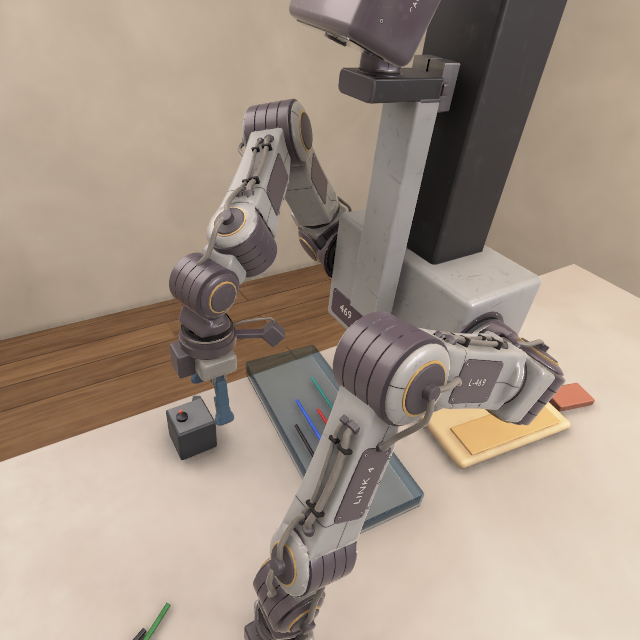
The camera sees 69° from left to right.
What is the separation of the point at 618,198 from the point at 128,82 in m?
2.119

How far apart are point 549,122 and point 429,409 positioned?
234.3cm

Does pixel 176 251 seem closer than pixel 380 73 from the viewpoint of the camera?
No

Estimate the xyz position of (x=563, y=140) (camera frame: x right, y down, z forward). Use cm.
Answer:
(115.2, -84.9, 221.1)

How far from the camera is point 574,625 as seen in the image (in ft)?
2.257

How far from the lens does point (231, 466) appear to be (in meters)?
0.850

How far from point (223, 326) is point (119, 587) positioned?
43.4 centimetres

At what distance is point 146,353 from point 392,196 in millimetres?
1787

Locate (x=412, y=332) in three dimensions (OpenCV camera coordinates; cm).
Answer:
(7.9, 1.1, 40.1)

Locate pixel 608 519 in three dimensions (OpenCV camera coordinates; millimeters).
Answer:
(515, 356, 835)

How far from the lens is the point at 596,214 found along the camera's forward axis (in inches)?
85.51

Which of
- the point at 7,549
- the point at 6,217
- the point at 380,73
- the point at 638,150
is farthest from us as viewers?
the point at 638,150

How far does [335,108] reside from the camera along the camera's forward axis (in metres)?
2.369

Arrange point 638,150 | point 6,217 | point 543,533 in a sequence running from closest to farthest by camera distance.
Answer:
1. point 543,533
2. point 6,217
3. point 638,150

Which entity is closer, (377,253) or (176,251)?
(377,253)

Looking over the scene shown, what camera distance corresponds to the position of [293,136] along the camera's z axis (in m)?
0.622

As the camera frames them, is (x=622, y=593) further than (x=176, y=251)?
No

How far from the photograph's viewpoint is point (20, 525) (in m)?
0.730

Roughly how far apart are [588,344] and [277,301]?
63.35 inches

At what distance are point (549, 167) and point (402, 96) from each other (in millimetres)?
2142

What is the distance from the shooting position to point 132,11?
1699mm

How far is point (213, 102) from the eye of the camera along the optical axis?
2029 mm

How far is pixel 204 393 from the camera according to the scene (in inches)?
38.85
